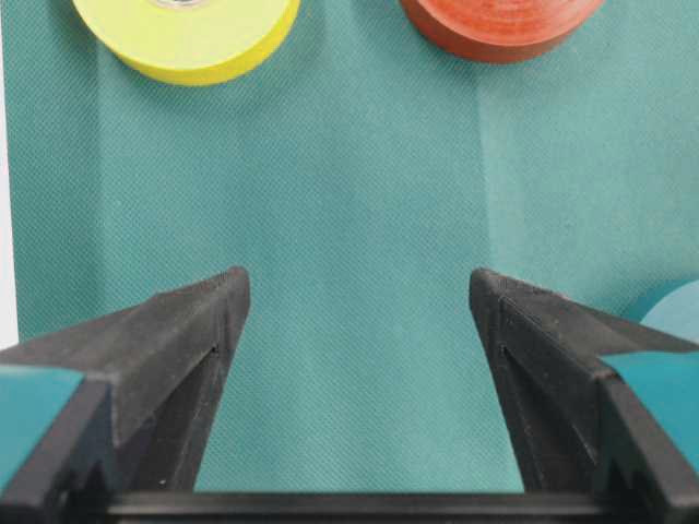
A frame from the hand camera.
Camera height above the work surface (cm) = 23
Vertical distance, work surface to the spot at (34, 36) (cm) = 0
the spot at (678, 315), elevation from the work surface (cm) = 2
